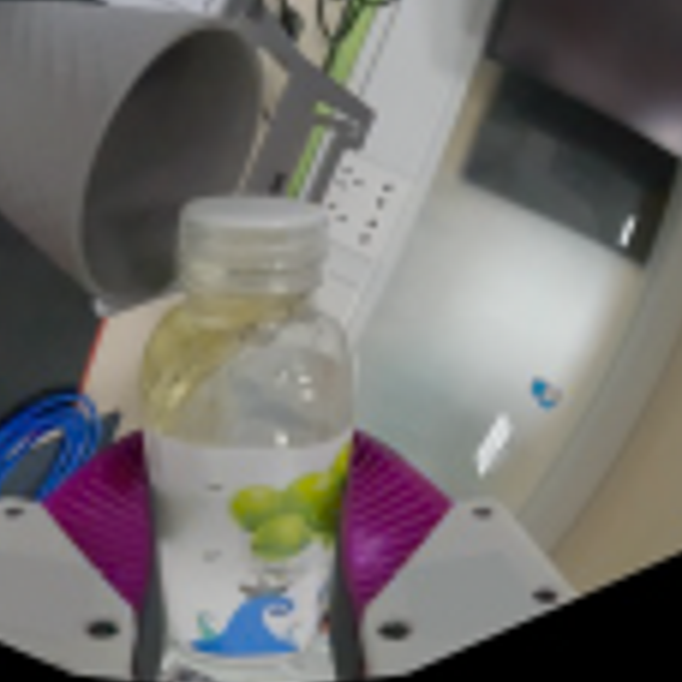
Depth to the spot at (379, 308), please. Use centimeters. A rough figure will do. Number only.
55
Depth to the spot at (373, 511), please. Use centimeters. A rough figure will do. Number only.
11
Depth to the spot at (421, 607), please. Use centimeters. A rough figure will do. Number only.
8
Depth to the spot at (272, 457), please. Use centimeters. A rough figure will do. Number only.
11
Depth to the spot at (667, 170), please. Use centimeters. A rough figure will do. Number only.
46
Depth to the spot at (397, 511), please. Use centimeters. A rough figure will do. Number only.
11
